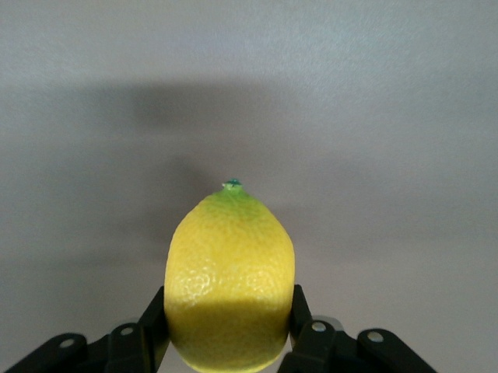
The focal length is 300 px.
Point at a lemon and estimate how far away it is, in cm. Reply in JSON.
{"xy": [229, 279], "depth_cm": 11.6}
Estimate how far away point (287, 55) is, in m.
0.197
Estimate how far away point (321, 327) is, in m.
0.113
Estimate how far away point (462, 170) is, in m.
0.221
